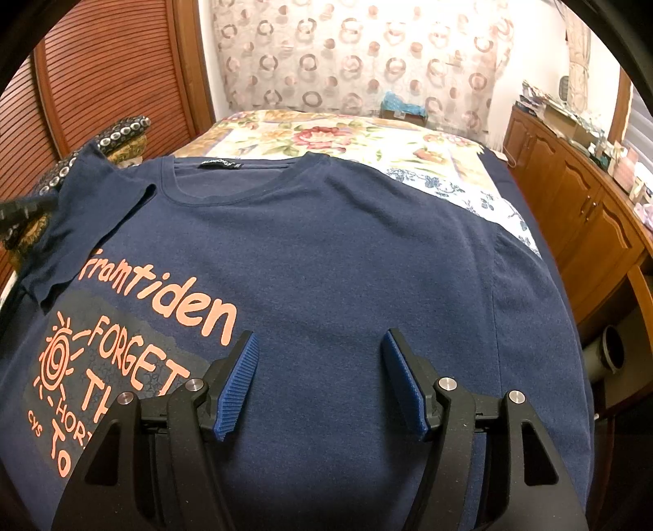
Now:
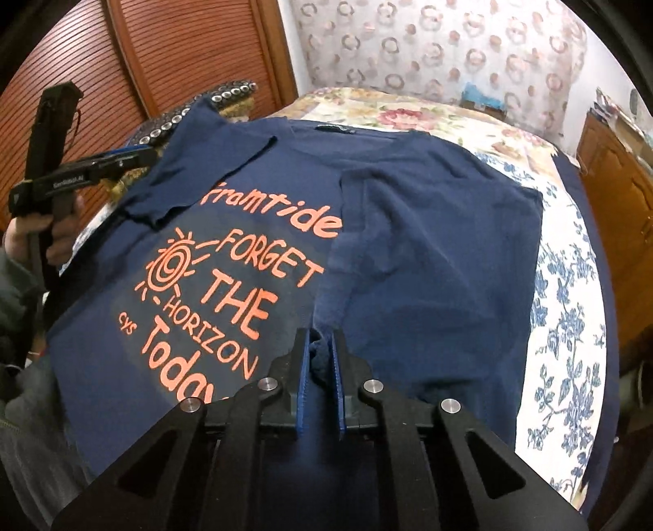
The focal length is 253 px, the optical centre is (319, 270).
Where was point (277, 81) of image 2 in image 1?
[191, 109]
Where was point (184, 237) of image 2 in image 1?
[64, 324]
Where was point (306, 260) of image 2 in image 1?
[167, 360]
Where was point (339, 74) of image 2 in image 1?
[257, 97]
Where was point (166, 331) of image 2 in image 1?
[63, 439]
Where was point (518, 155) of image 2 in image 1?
[442, 159]
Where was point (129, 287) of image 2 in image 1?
[30, 381]
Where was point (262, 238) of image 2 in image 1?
[124, 331]
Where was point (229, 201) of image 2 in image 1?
[101, 276]
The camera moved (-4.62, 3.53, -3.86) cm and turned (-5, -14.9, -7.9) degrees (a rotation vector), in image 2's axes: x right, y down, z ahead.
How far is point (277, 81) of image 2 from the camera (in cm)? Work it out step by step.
Match in image 1: (191, 109)
Lens distortion: too large to triangulate
Depth by eye ≈ 105.6 cm
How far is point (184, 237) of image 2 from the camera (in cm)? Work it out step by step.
Match in image 1: (64, 324)
Lens distortion: too large to triangulate
Depth by eye ≈ 20.7 cm
